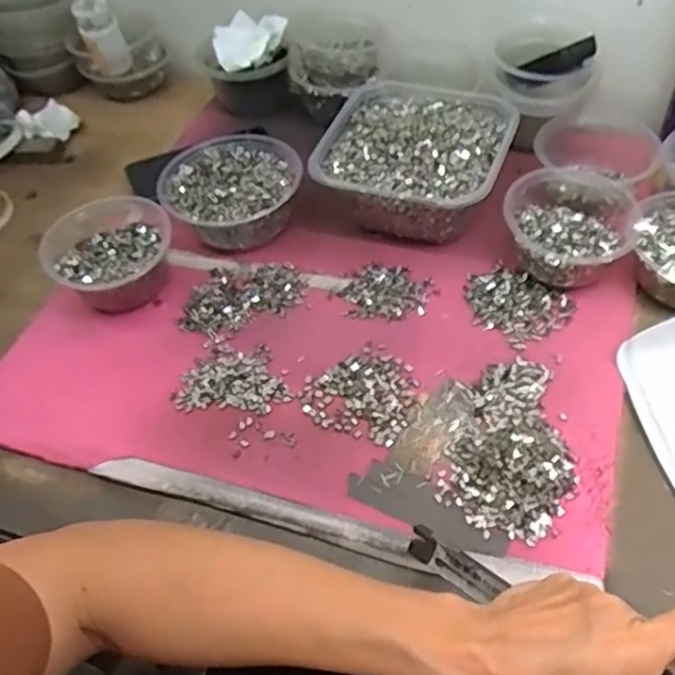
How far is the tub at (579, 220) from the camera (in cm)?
61.7
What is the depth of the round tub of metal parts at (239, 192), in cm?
67.6
